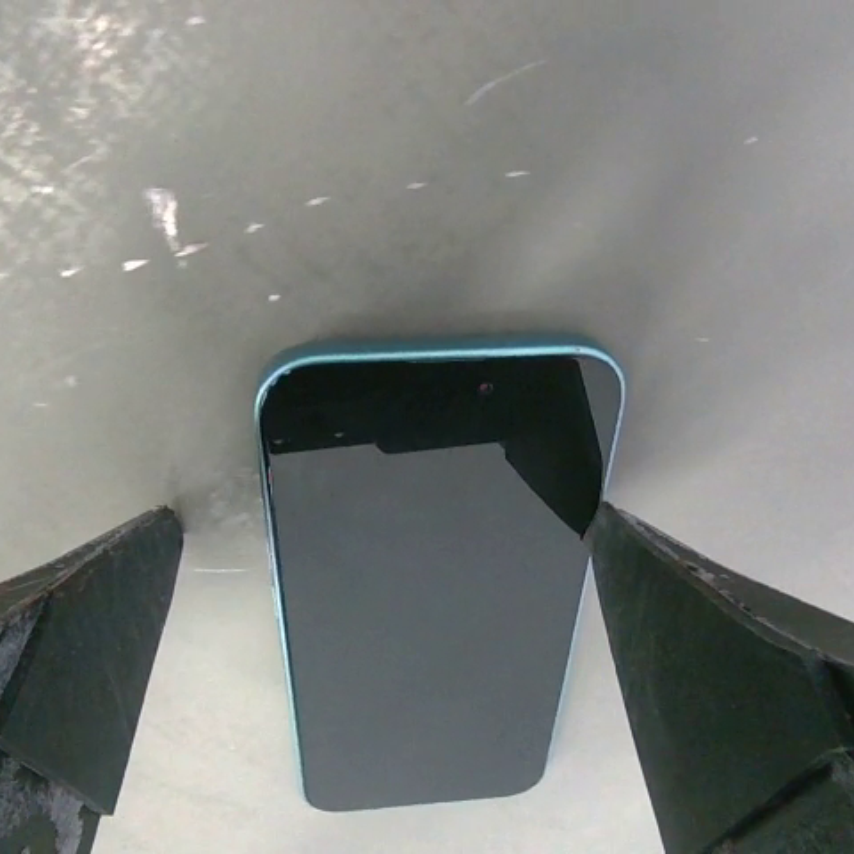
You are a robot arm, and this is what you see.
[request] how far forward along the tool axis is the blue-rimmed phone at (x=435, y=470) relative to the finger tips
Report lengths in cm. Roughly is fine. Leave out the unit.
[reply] 1
